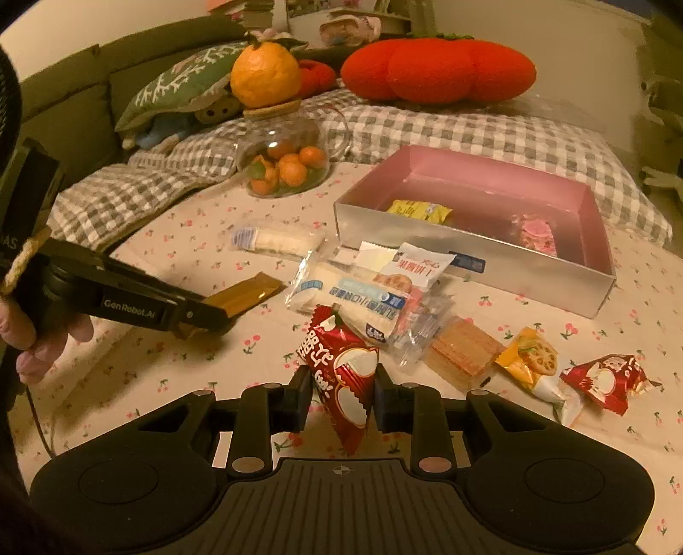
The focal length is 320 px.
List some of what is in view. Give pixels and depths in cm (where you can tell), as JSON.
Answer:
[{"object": "yellow packet", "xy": [418, 211]}, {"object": "red packet", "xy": [342, 372], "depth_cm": 12.1}, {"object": "pink box", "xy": [473, 271], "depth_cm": 24.7}, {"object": "bread pack", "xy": [346, 295], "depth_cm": 21.5}]

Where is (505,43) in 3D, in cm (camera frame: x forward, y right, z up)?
(136.6, 105.0, 161.6)

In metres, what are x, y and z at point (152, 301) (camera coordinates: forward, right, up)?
(0.155, -0.106, -0.004)

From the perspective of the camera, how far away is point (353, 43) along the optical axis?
2.417 ft

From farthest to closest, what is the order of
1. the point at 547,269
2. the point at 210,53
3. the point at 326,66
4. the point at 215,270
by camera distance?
the point at 326,66
the point at 210,53
the point at 215,270
the point at 547,269

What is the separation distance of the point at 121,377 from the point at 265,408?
0.721ft

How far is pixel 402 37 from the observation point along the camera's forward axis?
4.819ft

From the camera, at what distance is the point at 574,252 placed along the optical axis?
0.880ft

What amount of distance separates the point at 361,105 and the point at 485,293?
1.401 ft

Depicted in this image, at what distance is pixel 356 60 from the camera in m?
0.432

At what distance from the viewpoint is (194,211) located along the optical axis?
416 millimetres

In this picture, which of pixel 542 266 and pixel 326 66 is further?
pixel 326 66

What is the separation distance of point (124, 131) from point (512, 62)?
91.7cm

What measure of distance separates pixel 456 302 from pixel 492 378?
71 mm

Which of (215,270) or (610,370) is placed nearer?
(610,370)

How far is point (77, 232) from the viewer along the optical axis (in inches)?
12.91

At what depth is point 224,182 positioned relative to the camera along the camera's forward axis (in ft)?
1.480

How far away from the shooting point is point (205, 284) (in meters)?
0.299
